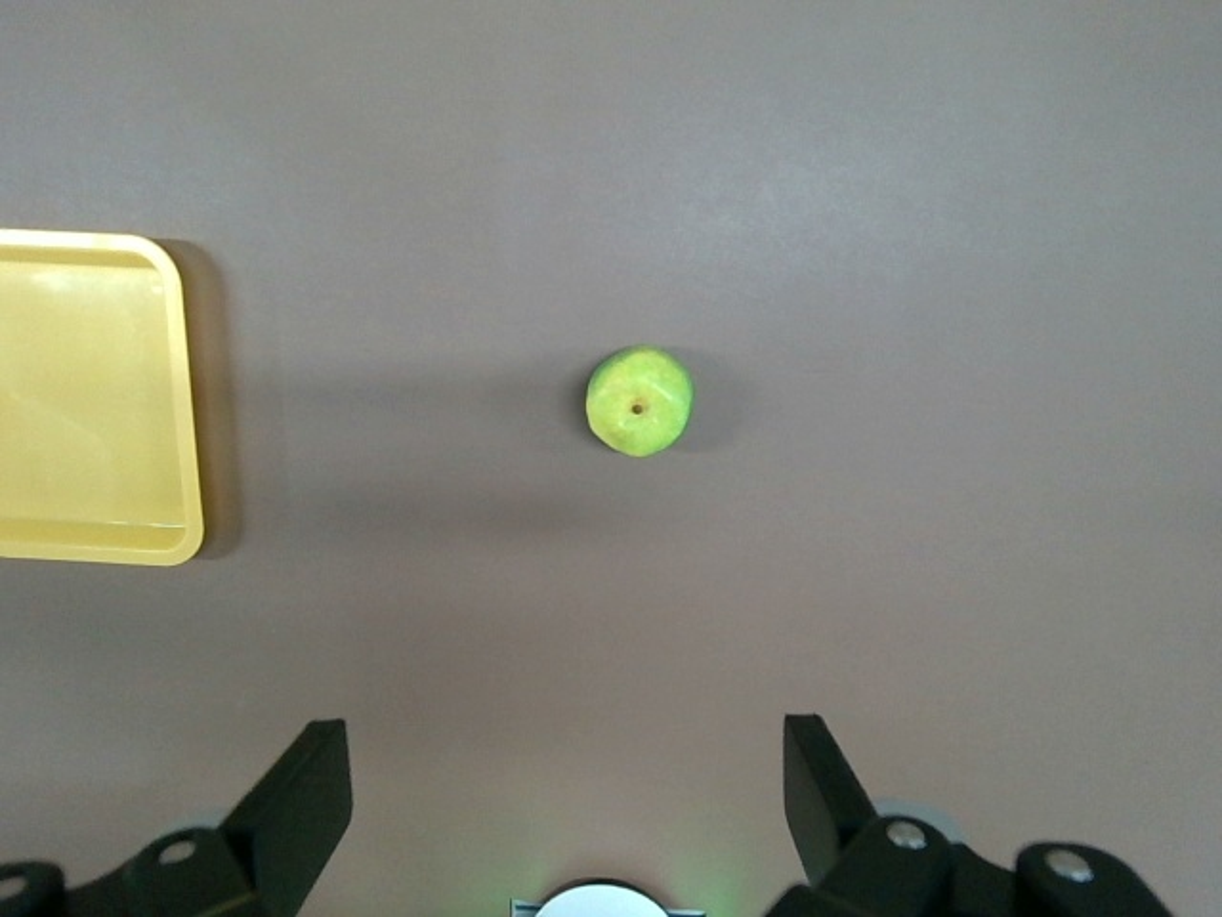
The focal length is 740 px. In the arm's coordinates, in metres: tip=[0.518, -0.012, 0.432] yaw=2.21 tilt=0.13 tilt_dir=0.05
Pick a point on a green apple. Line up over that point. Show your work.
Green apple: pixel (638, 396)
Where the gripper would land: (633, 429)
Gap right in the picture ≈ 0.004 m
Gap up in the picture ≈ 0.023 m
Picture right, in the arm's axes = (cos(yaw), sin(yaw)) = (cos(2.21), sin(2.21)) = (-0.597, 0.803)
Picture up, in the arm's axes = (-sin(yaw), cos(yaw)) = (-0.803, -0.597)
Move = gap right * picture right + gap up * picture up = 0.004 * (-0.597, 0.803) + 0.023 * (-0.803, -0.597) = (-0.021, -0.011) m
Goal = tip + move = (0.518, -0.012) + (-0.021, -0.011) = (0.497, -0.023) m
Distance to move = sqrt((-0.021)^2 + (-0.011)^2) = 0.024 m
Lined up to begin with (within 0.02 m)? 0.024 >= 0.02, so no
